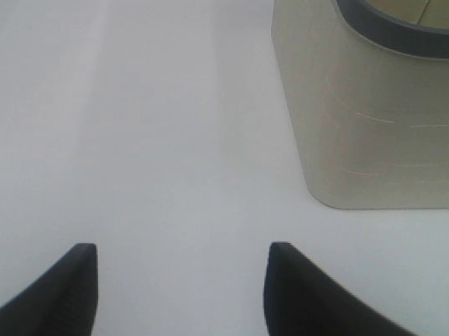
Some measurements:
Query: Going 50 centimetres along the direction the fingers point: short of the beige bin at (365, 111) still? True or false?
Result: false
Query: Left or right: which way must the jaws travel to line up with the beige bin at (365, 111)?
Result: right
